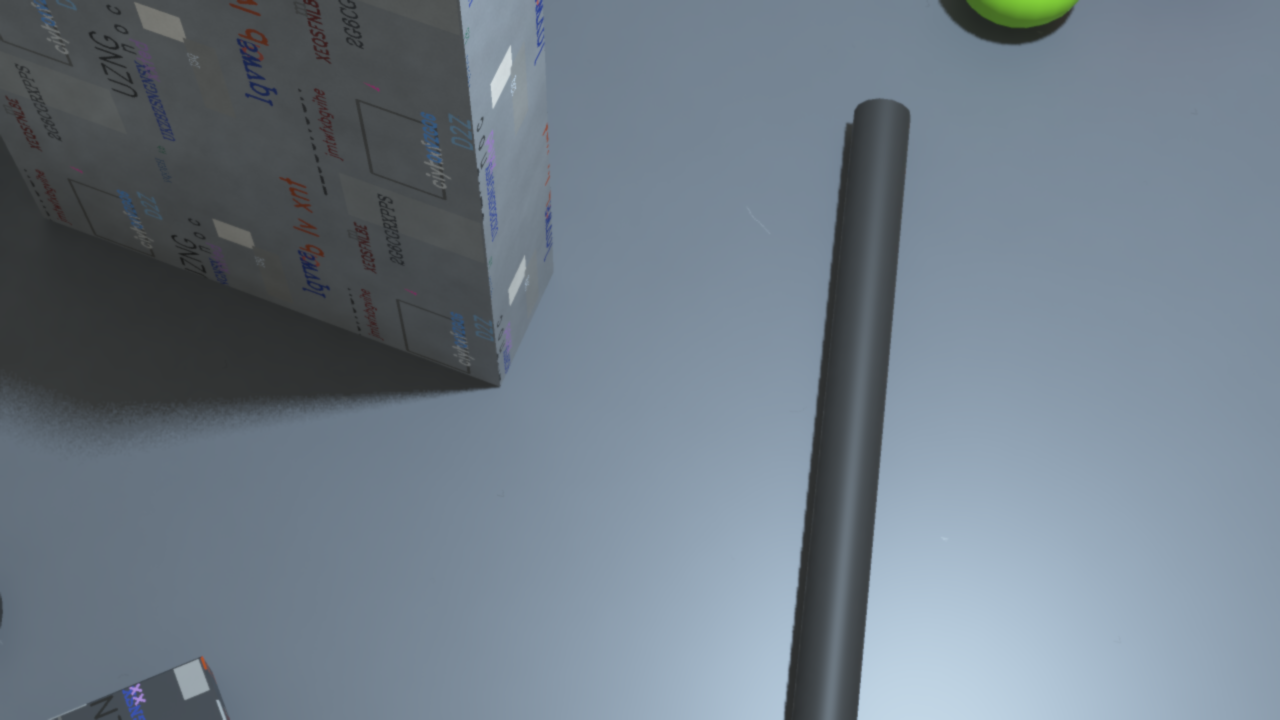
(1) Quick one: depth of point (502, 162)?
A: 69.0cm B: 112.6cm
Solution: A
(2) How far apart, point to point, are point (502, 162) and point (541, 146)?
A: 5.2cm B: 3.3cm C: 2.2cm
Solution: A
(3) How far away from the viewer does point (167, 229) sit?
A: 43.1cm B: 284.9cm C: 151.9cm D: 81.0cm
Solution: D
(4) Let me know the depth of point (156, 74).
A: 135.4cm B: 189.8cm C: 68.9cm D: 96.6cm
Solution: C
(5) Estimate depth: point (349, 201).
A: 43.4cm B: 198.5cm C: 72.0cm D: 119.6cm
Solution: C
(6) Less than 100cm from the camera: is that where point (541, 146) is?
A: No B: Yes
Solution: B
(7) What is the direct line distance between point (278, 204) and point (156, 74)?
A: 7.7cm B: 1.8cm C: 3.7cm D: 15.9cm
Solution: A
